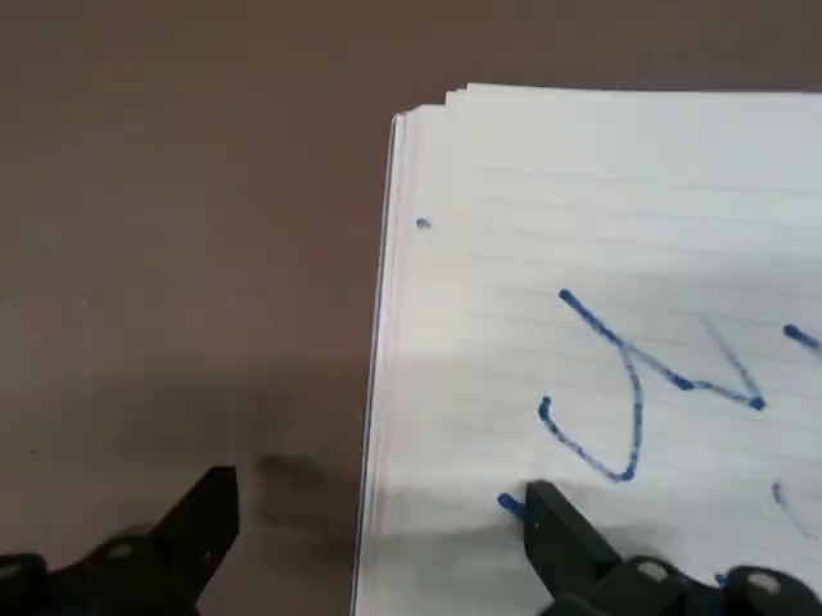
Are my finger tips less than 5 centimetres off from the notebook?
A: No
B: Yes
A
